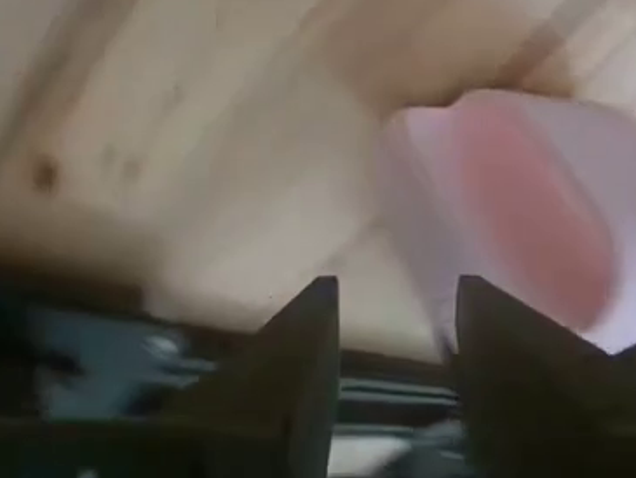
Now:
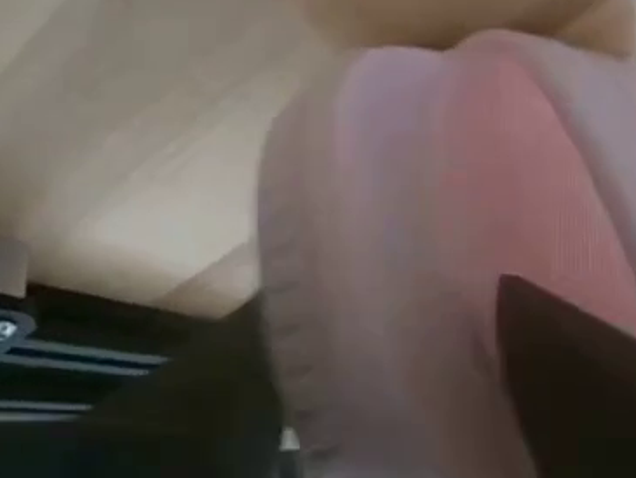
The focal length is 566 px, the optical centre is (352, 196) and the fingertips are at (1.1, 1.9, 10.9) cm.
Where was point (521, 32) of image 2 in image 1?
[499, 83]
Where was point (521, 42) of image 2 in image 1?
[499, 91]
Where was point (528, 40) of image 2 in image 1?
[503, 89]
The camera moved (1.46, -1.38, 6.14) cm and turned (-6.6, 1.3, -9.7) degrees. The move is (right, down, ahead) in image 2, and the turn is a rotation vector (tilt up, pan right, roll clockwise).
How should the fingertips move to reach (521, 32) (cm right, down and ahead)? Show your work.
Match in image 1: (499, 83)
Lens distortion: small
With the camera's turn undone = (499, 83) rotated by (6.6, -1.3, 9.7) degrees = (512, 41)
Shift in x = 512 − 521 = -9 px, too small to triangulate
Depth ≈ 13.6 cm
Right of the camera = (x − centre x) × depth / focal length = (521 − 352) × 13.6 / 566 = 4.1 cm
Down from the camera = (y − centre y) × depth / focal length = (32 − 196) × 13.6 / 566 = -3.9 cm
Offset = (right, down, depth) − fingertips = (4.1, -3.9, 13.6) − (1.1, 1.9, 10.9) = (3.0, -5.8, 2.7) cm
Between the fingers? no
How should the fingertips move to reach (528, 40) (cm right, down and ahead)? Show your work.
Match in image 1: (503, 89)
Lens distortion: small, but the shift is too small to rely on once the turn is undone
Depth ≈ 12.2 cm
Right of the camera = (x − centre x) × depth / focal length = (528 − 352) × 12.2 / 566 = 3.8 cm
Down from the camera = (y − centre y) × depth / focal length = (40 − 196) × 12.2 / 566 = -3.4 cm
Offset = (right, down, depth) − fingertips = (3.8, -3.4, 12.2) − (1.1, 1.9, 10.9) = (2.7, -5.3, 1.3) cm
Between the fingers? no
